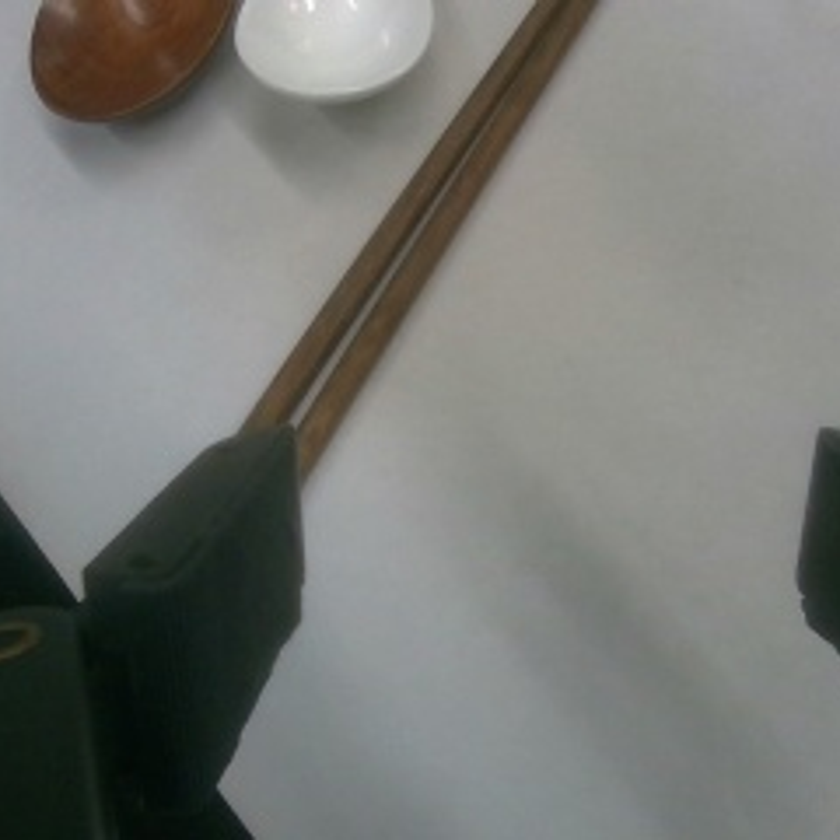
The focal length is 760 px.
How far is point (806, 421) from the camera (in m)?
0.17
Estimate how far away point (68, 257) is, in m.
0.17
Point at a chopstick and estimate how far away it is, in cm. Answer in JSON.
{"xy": [435, 201], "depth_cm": 17.6}
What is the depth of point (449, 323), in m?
0.17
